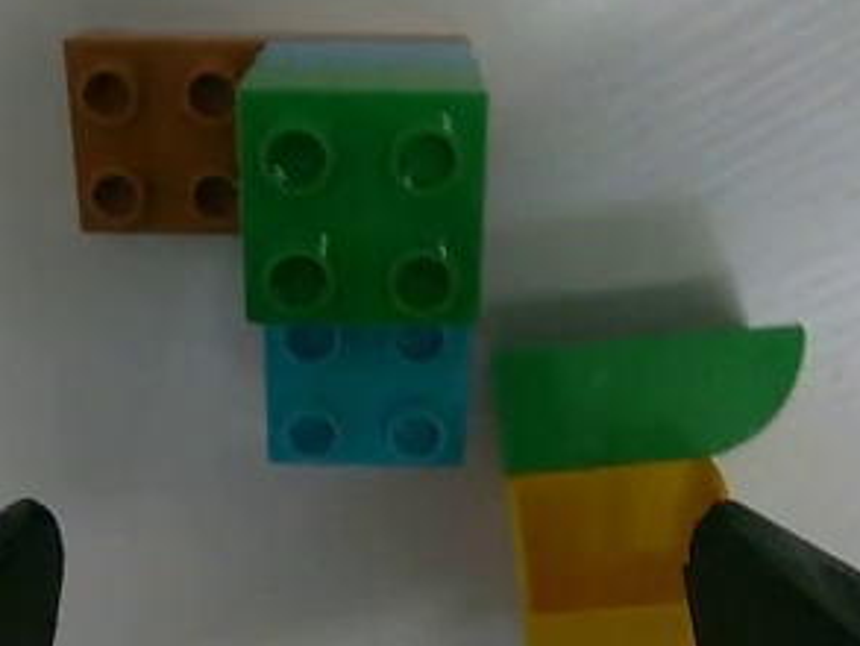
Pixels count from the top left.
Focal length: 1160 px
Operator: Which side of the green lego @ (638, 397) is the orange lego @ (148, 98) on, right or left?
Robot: Left
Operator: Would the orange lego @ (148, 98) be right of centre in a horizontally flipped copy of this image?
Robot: Yes
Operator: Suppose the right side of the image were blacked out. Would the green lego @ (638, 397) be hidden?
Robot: Yes
